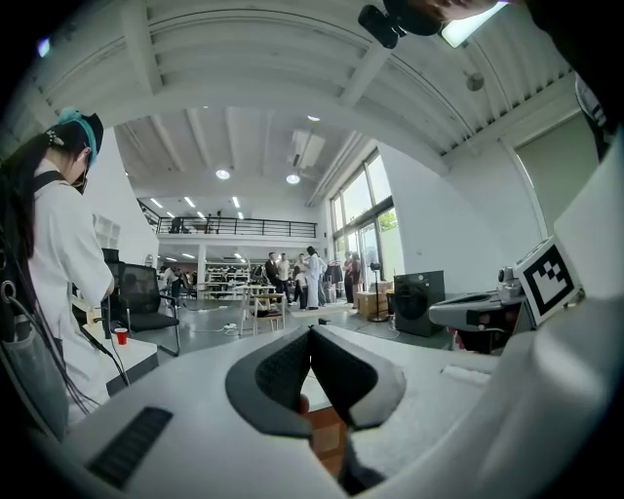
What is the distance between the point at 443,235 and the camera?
1872 mm

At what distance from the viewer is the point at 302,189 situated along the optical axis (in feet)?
23.149

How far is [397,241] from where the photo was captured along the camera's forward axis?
3.135 metres

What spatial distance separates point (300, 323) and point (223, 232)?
18.057 ft

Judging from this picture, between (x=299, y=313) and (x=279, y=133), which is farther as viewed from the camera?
(x=279, y=133)

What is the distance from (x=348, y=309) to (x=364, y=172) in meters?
4.107

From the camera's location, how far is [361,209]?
14.464 feet

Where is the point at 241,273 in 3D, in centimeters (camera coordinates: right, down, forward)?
(-293.7, 96.4, 587.3)

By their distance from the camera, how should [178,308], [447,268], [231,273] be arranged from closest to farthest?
[447,268] → [178,308] → [231,273]

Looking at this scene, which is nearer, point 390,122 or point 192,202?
point 390,122

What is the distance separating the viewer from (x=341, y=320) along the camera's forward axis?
2741 mm

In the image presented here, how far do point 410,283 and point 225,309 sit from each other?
14.372ft

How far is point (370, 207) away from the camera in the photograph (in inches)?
157.53

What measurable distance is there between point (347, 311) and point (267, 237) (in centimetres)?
436.0

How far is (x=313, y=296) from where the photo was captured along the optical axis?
3.833m

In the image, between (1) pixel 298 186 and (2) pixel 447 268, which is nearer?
(2) pixel 447 268

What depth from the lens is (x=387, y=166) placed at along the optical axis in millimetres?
2881

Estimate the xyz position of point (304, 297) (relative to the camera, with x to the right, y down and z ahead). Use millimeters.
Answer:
(-162, 1275, 3872)

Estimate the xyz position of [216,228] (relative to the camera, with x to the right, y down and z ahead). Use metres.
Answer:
(-4.262, -1.012, 6.020)

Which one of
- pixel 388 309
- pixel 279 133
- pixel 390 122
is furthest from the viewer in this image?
pixel 279 133

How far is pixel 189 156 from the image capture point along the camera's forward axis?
453.7 centimetres

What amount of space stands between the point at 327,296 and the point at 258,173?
6.259 m

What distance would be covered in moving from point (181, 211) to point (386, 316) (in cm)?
909.4
